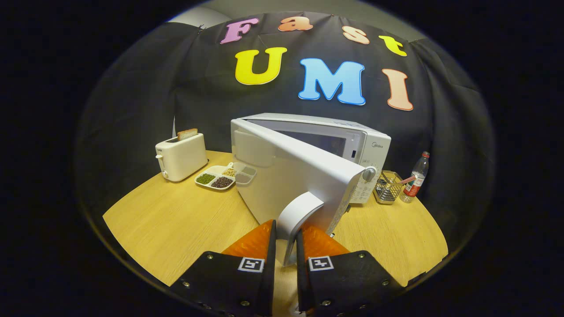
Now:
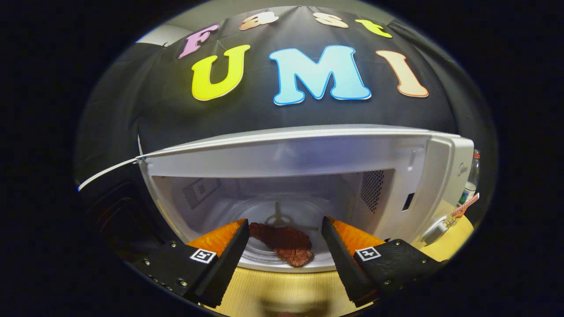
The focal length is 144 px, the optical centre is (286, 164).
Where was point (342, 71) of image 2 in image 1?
[349, 83]
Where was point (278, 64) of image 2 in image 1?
[306, 69]
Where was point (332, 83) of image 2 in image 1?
[340, 90]
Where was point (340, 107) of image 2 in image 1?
[342, 108]
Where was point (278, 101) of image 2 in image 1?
[301, 96]
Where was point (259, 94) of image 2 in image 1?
[288, 88]
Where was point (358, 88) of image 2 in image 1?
[357, 97]
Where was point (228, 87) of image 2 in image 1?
[267, 79]
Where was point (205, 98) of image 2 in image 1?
[247, 83]
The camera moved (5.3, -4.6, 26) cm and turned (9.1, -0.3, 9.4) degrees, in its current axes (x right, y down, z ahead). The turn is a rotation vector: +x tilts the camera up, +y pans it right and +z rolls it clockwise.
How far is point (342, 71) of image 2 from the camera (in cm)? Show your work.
In image 1: (349, 83)
Lens distortion: too large to triangulate
Depth by eye ≈ 38.3 cm
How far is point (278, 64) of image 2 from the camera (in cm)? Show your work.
In image 1: (306, 69)
Lens distortion: too large to triangulate
Depth by eye ≈ 42.9 cm
